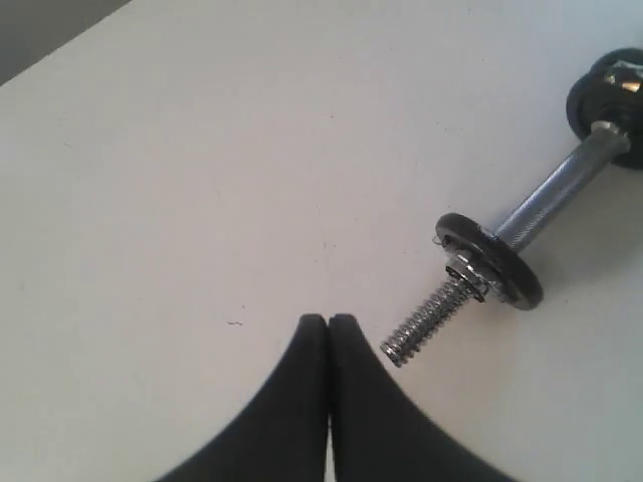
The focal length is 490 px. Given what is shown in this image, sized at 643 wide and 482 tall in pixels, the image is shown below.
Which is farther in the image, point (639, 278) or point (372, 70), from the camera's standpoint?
point (372, 70)

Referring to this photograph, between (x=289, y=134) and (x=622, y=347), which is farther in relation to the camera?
(x=289, y=134)

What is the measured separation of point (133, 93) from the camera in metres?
0.594

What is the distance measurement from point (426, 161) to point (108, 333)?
0.346 m

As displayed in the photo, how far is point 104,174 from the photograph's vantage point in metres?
0.558

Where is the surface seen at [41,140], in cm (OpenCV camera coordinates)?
(-33.6, -9.5, 60.4)

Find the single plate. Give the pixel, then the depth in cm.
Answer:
(492, 263), 33.8 cm

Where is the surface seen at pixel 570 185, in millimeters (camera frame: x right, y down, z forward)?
(188, -25, 375)

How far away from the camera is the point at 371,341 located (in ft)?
1.363

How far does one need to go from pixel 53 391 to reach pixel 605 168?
535 millimetres

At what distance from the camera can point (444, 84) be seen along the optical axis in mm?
490

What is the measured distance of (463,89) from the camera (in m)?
0.482

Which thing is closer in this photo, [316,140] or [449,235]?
[449,235]

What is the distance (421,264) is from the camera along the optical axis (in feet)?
1.411

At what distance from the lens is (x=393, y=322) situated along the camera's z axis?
0.417m

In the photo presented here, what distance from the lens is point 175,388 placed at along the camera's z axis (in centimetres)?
44.2

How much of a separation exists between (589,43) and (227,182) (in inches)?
14.65

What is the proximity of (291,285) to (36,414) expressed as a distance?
26.7cm
